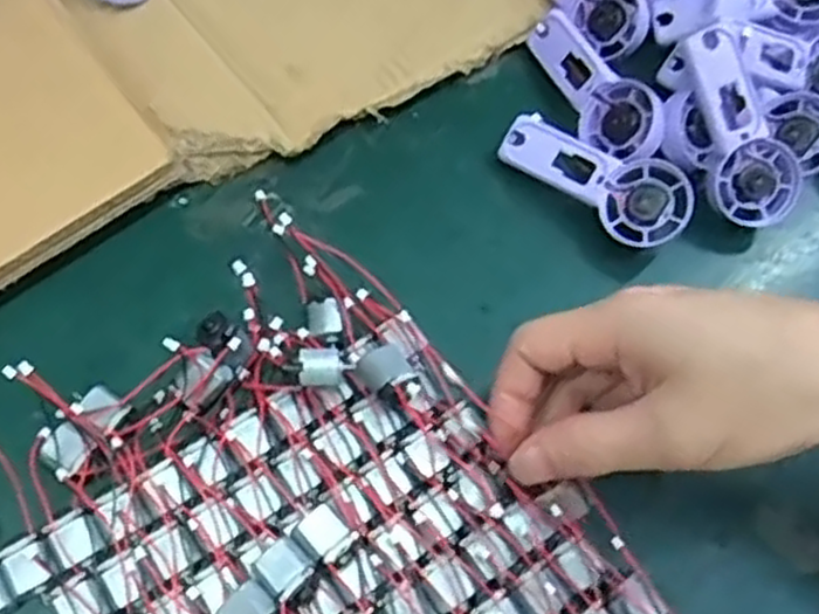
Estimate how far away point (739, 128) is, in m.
0.392
